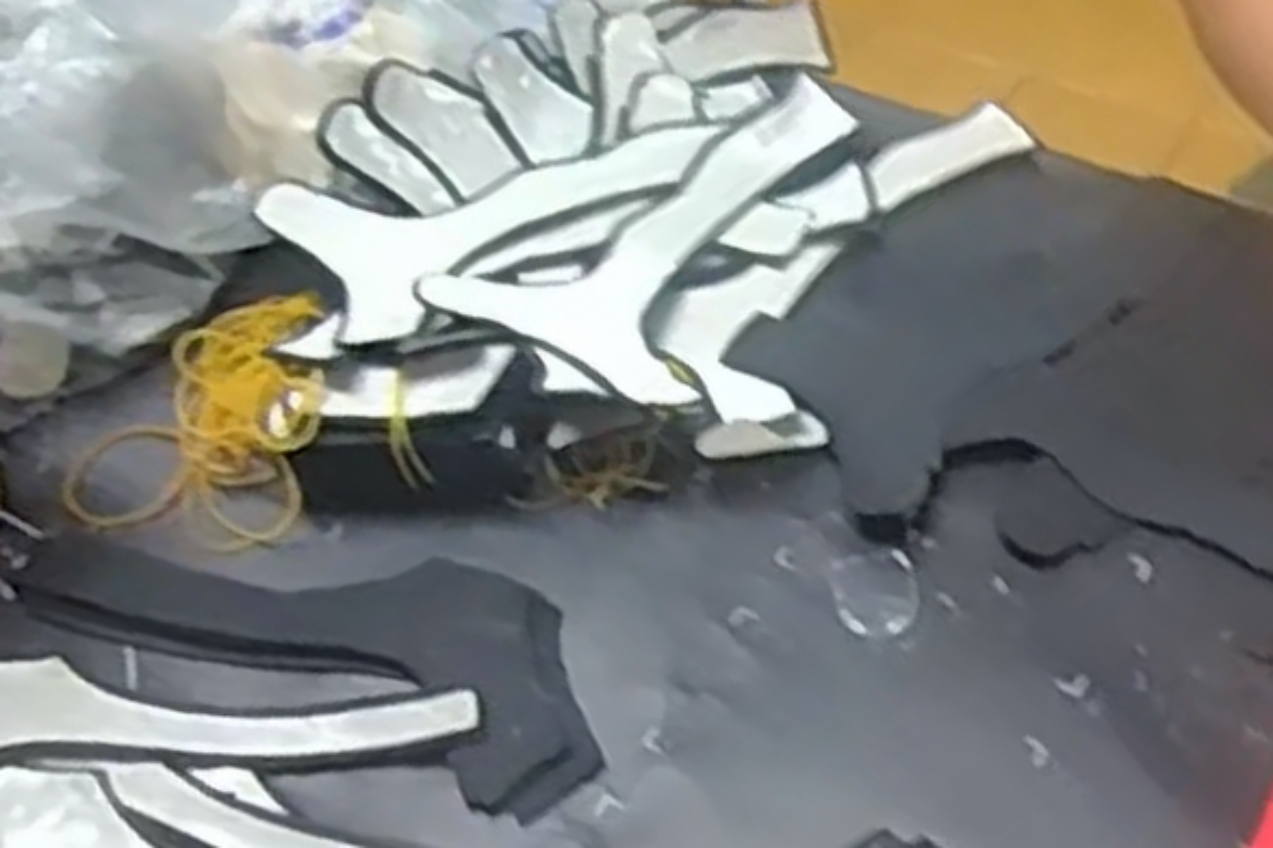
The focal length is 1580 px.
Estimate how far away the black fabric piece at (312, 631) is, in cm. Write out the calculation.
Opposite edges: (59, 535), (597, 772)
Physical size ≈ 17.6 cm
Size in pixels = sqrt((597 - 59)^2 + (772 - 535)^2) = 588 px
Depth = focal length * physical size / size in pixels = 1580 * 17.6 / 588 = 47.3 cm
